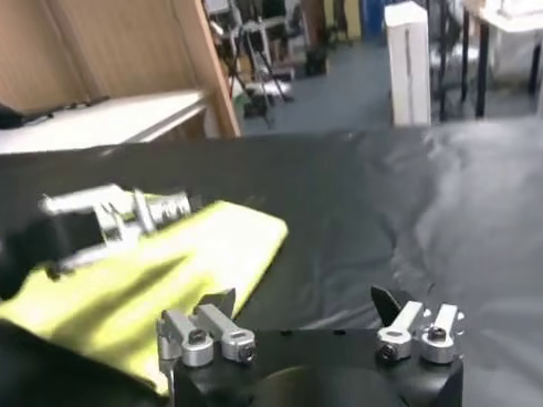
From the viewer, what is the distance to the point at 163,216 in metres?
0.220

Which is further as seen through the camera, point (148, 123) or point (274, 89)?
point (274, 89)

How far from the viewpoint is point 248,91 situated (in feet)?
14.073

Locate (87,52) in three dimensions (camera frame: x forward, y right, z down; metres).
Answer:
(1.652, -0.815, -0.670)

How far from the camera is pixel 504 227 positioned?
0.321m

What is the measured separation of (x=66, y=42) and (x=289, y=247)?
2.219 meters

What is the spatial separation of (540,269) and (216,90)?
1180 millimetres

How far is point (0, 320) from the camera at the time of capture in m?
0.361

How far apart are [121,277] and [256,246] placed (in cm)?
14.0

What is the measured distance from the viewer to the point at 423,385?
0.126 meters

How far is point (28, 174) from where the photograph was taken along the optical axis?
808 millimetres

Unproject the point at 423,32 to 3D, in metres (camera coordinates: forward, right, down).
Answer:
(1.033, 0.438, -0.493)

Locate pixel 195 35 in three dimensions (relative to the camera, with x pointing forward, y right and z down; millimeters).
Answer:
(1309, -270, -594)

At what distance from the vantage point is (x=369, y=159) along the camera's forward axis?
0.499 metres

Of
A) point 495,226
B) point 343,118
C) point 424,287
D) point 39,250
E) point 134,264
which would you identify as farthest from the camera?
point 343,118

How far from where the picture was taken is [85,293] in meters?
0.360

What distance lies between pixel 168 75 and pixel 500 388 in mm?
1696

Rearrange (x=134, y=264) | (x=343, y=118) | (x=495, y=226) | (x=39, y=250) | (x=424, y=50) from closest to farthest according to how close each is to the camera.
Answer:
1. (x=39, y=250)
2. (x=495, y=226)
3. (x=134, y=264)
4. (x=424, y=50)
5. (x=343, y=118)

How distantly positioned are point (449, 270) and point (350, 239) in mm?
97

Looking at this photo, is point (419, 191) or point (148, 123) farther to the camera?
point (148, 123)

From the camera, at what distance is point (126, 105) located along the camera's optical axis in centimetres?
137.4

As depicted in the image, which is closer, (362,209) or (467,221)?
(467,221)
